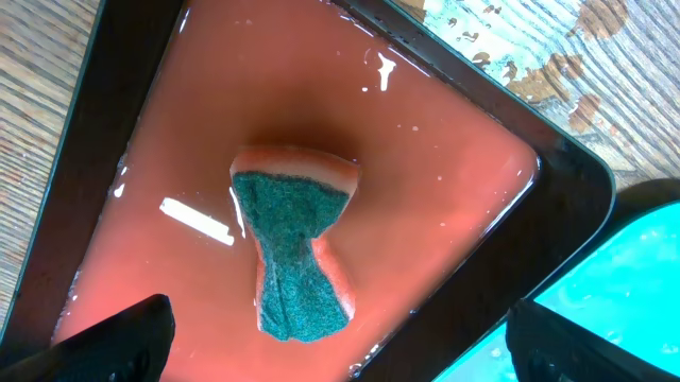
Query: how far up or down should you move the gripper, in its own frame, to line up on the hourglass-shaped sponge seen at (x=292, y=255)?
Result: It's 0.020 m down in the gripper's frame.
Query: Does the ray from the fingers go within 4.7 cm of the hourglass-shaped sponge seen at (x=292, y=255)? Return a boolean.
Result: true
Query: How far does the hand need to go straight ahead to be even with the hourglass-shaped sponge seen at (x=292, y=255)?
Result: That'd be 0.054 m.
